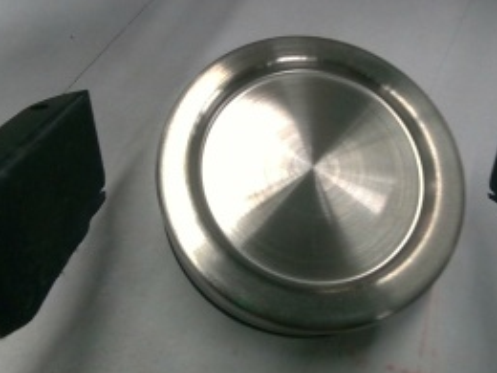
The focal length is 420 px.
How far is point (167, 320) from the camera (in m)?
0.096
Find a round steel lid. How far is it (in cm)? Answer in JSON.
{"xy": [312, 175], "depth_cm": 9.6}
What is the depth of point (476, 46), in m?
0.141
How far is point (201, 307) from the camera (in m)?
0.098
